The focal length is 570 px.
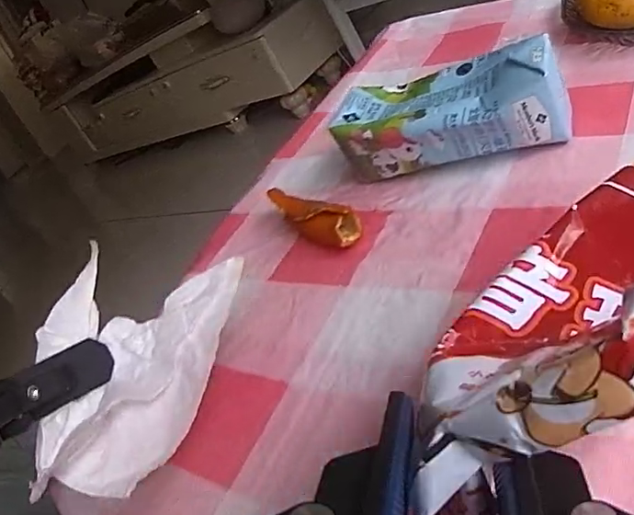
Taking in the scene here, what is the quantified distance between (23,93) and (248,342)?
4.118 m

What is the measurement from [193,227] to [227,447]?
1341 mm

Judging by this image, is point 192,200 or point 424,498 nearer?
point 424,498

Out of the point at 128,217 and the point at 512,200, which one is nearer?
the point at 512,200

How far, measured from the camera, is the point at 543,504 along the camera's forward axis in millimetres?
74

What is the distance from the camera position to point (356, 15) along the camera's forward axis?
1.616 metres

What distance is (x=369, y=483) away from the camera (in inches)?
3.36

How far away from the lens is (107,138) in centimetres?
239.4

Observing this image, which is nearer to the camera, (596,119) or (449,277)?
(449,277)

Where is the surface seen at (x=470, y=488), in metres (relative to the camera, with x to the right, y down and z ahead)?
(0.028, 0.044, 0.098)

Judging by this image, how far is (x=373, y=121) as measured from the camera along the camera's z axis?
0.300 m

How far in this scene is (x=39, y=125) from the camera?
3.643 meters

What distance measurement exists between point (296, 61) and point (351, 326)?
1.470 meters

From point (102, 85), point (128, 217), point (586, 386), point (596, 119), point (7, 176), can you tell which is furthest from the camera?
point (7, 176)

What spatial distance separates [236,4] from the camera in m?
1.514

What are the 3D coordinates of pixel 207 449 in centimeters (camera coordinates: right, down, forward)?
(-5.1, 8.2, 23.6)

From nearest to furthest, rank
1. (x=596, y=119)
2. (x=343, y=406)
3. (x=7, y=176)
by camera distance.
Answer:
1. (x=343, y=406)
2. (x=596, y=119)
3. (x=7, y=176)

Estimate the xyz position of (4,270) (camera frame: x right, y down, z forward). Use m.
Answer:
(-1.588, 0.053, 2.522)

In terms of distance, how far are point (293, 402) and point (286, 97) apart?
150.7 centimetres

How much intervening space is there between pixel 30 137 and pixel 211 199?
9.810 feet

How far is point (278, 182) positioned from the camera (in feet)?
1.251

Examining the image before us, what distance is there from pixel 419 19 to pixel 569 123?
11.31 inches

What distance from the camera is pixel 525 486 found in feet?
0.256
